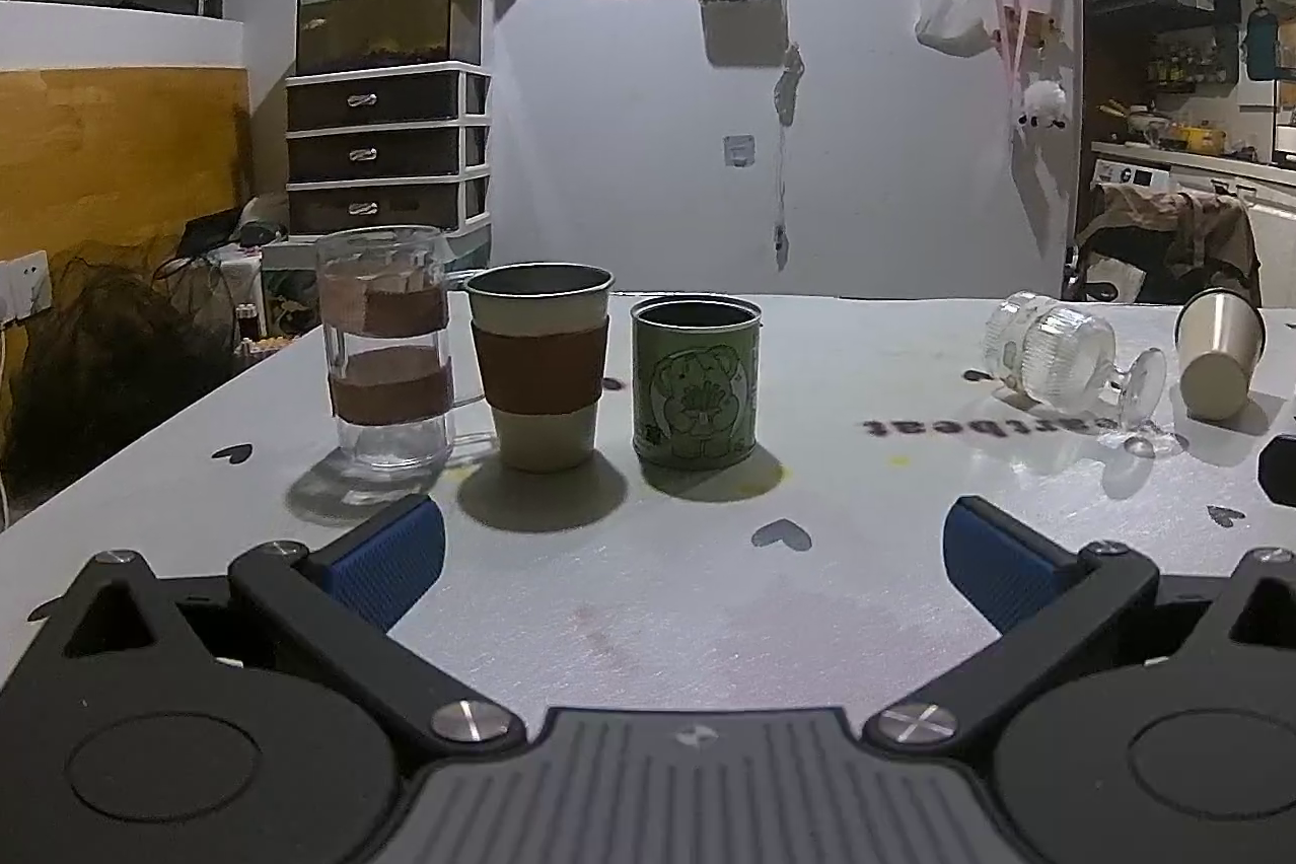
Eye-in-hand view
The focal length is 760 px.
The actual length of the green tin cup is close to 0.105 metres.
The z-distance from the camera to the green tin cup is 0.397 metres.
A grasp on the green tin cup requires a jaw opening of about 0.068 metres.
